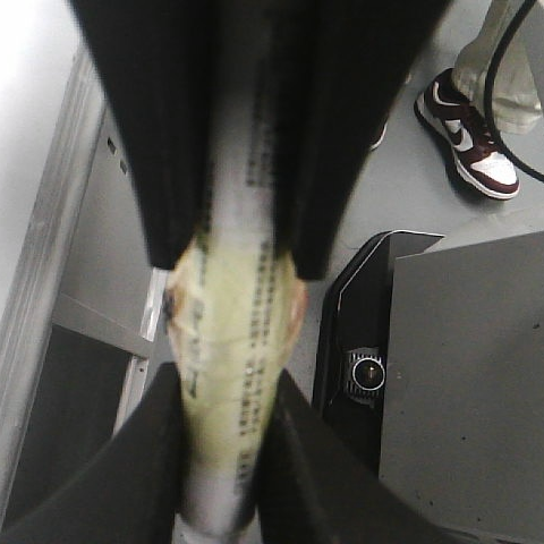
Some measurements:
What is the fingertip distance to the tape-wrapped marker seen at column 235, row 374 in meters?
Approx. 0.028 meters.

